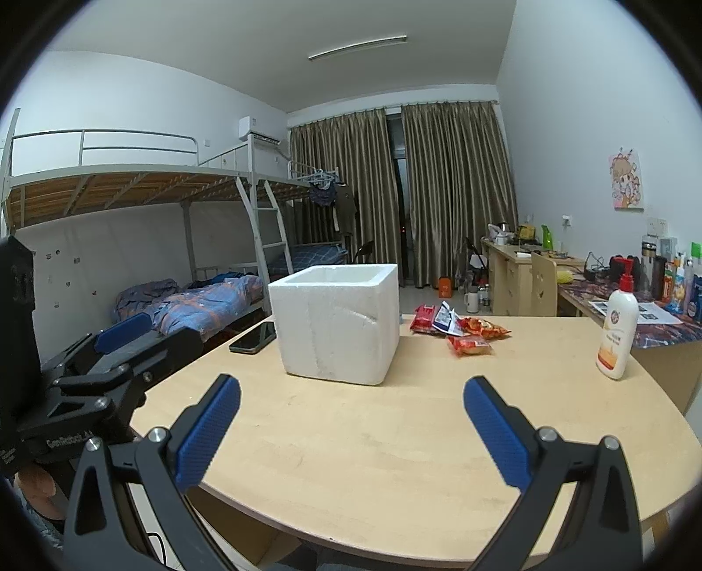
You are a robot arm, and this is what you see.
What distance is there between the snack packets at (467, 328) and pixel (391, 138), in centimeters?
Close to 375 cm.
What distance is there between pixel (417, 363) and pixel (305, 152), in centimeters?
Close to 417 cm.
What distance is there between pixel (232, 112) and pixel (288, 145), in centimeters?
Close to 128 cm.
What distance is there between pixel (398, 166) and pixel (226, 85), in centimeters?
Close to 272 cm.
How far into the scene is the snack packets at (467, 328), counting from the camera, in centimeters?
52 cm.
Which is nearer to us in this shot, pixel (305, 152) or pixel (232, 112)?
The closer one is pixel (232, 112).
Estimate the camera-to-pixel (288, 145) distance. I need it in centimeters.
It's 380 cm away.
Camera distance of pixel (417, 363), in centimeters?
I'd say 45 cm.
